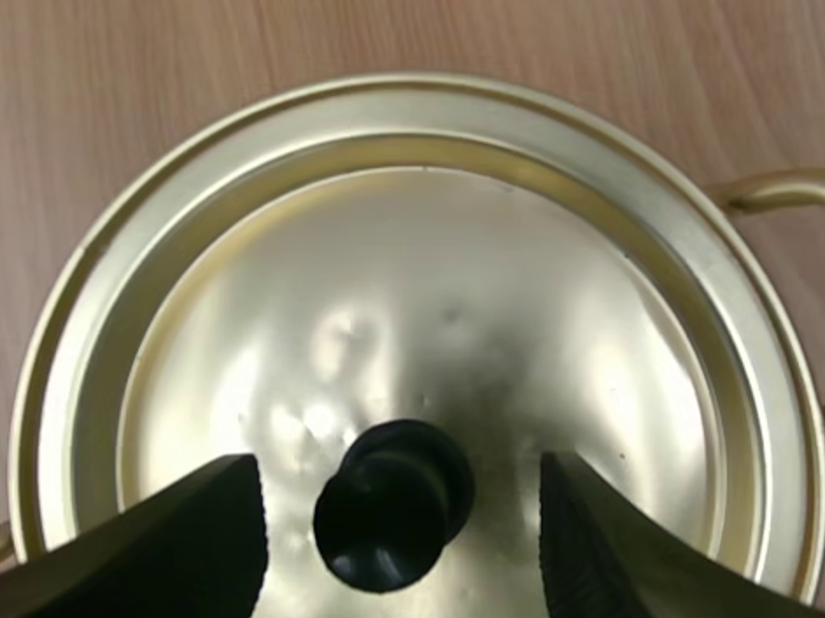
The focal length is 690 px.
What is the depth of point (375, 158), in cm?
15.1
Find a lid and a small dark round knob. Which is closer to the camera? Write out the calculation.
Lid: at (452, 252), depth: about 14.9 cm
Small dark round knob: at (398, 499), depth: about 10.9 cm
Comparison: 10.9 < 14.9
Closer to the camera: small dark round knob
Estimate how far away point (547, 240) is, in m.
0.147
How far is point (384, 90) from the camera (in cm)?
14.6
